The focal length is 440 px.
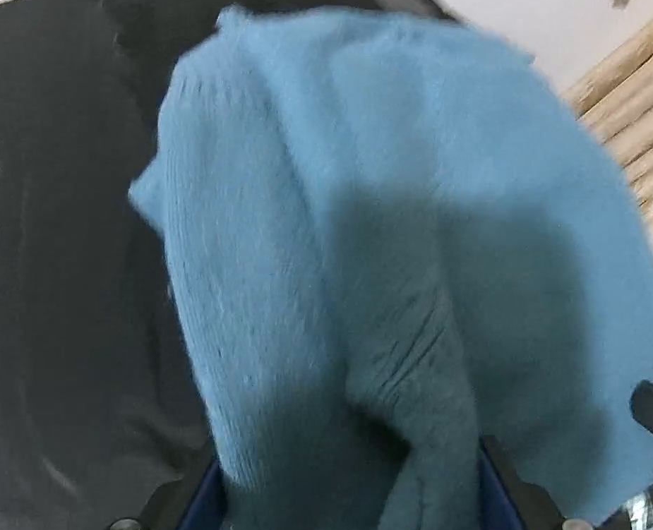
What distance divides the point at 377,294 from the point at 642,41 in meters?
0.984

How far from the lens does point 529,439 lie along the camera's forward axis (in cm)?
11.9

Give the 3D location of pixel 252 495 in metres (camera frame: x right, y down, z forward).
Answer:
(-0.018, 0.052, 0.089)

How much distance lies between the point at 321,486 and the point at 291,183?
77mm

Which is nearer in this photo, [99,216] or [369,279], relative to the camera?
[369,279]

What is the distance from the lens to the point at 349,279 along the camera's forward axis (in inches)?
4.26

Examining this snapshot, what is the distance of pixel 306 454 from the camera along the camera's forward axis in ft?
0.315

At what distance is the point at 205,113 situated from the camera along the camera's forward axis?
0.113 metres

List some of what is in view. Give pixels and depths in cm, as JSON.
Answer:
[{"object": "blue sweater", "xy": [394, 273], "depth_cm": 10.8}]

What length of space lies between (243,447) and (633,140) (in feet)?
3.244

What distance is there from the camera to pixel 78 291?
16.0cm

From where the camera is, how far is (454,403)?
0.097m

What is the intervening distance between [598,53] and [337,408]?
1.028 meters

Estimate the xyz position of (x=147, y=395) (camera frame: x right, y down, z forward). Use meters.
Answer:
(-0.070, 0.048, 0.154)

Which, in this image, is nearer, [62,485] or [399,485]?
[399,485]

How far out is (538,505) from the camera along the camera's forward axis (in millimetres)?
71

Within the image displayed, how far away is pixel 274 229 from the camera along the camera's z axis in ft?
0.356

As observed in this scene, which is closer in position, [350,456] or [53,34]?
[350,456]
